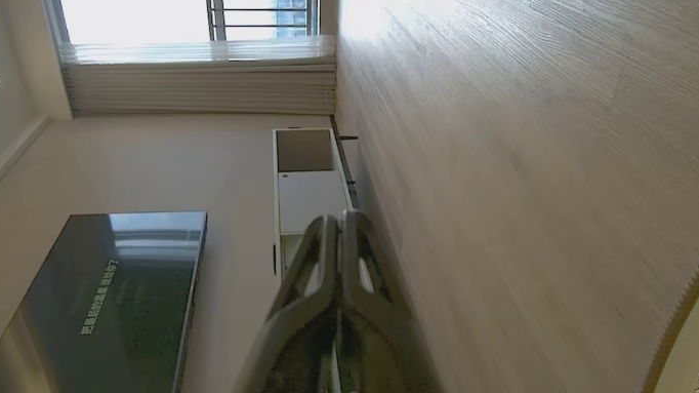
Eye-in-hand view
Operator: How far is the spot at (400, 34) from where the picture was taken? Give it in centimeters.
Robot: It's 185.5 centimeters away.
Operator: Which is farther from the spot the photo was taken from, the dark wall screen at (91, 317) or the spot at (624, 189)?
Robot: The dark wall screen at (91, 317) lies farther out.
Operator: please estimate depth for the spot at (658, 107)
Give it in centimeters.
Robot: It's about 63.7 centimeters away.
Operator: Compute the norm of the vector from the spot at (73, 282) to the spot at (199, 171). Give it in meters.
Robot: Roughly 1.044 meters.
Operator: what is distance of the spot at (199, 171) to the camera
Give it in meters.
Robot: It's roughly 3.032 meters from the lens.
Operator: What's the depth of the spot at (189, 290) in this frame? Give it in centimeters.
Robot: It's 214.8 centimeters away.
